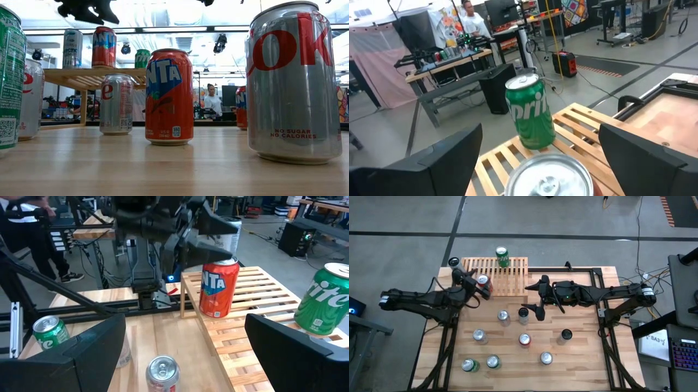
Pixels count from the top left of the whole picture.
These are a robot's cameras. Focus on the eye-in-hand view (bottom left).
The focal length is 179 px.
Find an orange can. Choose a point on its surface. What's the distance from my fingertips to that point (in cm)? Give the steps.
Where the fingertips would meet: at (191, 322), depth: about 10.9 cm
Orange can: at (218, 288), depth: about 32.5 cm
Forward = object depth - fingertip depth = 32.5 - 10.9 = 21.6 cm
Right of the fingertips: about 7.0 cm
Down from the fingertips: about -2.7 cm
Straight-line distance = sqrt(forward^2 + right^2 + down^2) = sqrt(21.6^2 + 7.0^2 + (-2.7)^2) = 22.9 cm
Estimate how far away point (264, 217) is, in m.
5.157
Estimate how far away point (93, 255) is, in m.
1.528
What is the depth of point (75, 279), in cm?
241.0
